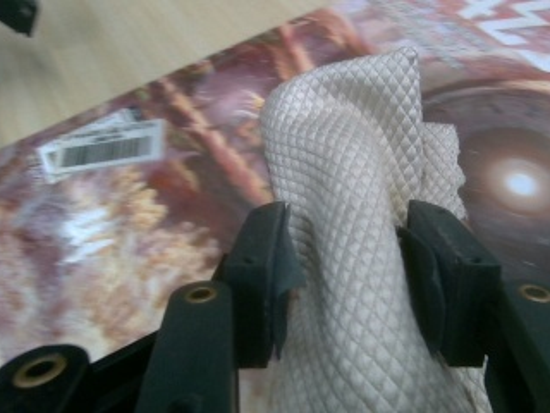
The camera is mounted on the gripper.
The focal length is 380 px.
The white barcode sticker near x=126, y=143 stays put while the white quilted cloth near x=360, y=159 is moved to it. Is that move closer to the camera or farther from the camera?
farther

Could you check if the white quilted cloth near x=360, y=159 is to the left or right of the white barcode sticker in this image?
right

